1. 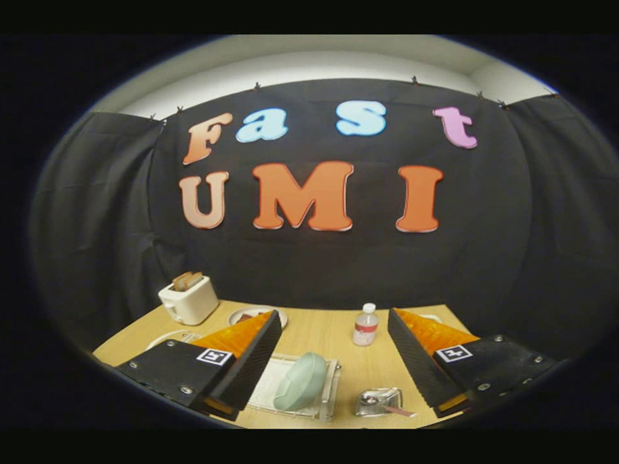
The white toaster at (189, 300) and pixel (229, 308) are 19.9cm apart.
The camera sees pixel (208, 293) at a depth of 55.5cm.
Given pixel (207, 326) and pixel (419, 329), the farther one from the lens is pixel (207, 326).
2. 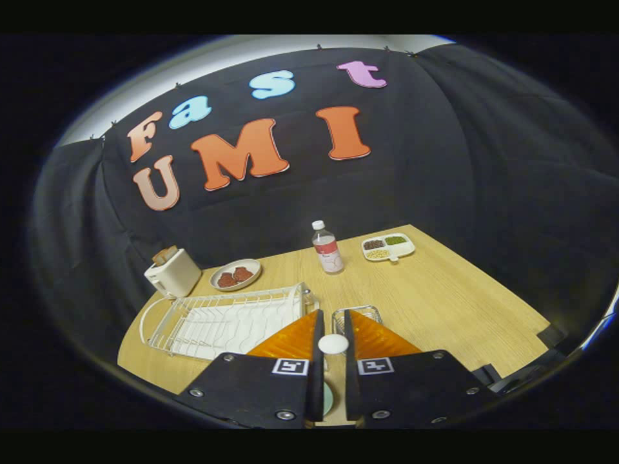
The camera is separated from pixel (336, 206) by 67.3cm.
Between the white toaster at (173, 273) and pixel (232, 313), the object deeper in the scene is the white toaster at (173, 273).
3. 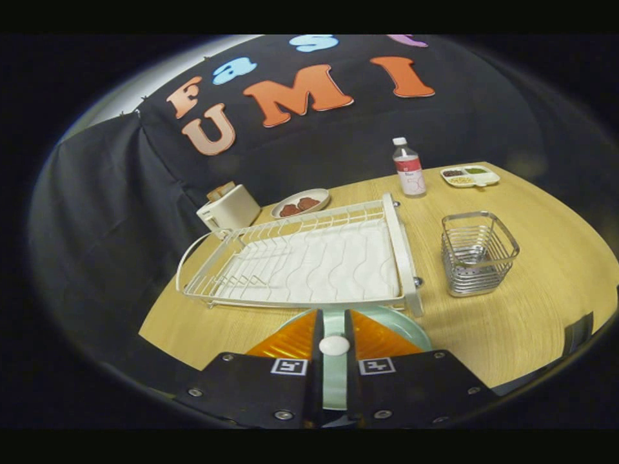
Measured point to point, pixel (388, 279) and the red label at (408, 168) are 27.6cm apart.
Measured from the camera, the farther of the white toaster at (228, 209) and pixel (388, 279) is the white toaster at (228, 209).
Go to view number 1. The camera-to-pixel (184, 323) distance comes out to 44.7cm.
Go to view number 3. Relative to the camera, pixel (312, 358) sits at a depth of 7.7cm.
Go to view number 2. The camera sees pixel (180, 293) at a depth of 49.8cm.
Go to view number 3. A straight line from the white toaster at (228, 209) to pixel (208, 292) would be 28.8cm long.
